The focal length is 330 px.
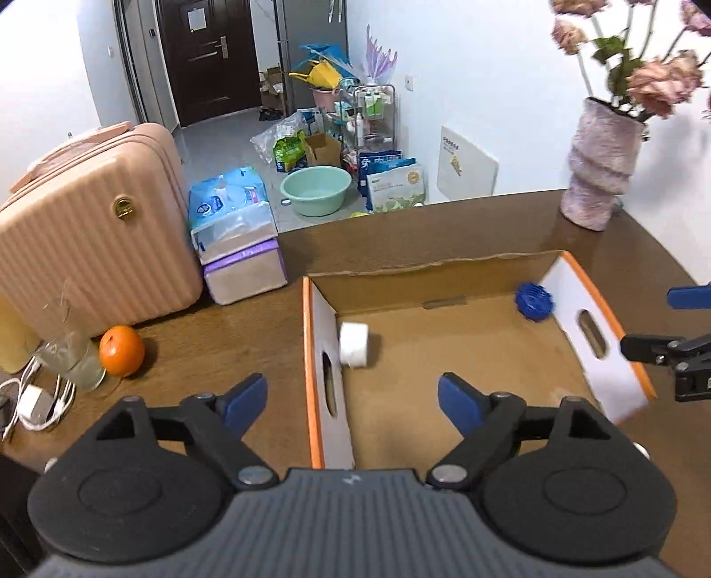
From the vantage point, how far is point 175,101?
3358mm

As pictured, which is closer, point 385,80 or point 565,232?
point 565,232

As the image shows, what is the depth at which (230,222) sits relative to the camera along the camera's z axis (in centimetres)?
36.3

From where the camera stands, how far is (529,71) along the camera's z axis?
741mm

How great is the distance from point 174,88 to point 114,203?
447.7cm

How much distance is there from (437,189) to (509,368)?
4.543 feet

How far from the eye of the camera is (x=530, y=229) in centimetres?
51.8

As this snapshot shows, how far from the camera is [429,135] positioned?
1.498 metres

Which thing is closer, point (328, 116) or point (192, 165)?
point (328, 116)

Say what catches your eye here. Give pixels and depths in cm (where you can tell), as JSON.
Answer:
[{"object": "bags", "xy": [393, 184], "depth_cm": 163.2}, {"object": "cardboard box", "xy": [402, 266]}, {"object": "white roll", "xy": [354, 345], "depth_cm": 32.3}]

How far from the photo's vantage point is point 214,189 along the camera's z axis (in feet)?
1.271

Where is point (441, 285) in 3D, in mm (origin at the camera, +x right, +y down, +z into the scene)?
(103, -14, 391)

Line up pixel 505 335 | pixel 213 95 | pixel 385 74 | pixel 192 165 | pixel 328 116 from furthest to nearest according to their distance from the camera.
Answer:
pixel 213 95
pixel 192 165
pixel 328 116
pixel 385 74
pixel 505 335

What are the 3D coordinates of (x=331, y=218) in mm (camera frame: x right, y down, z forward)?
(-137, -446, 1844)

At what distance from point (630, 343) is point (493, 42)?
46.03 inches

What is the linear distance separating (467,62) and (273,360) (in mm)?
1284

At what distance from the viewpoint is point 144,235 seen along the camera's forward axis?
1.010 feet

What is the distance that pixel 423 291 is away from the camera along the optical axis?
393 millimetres
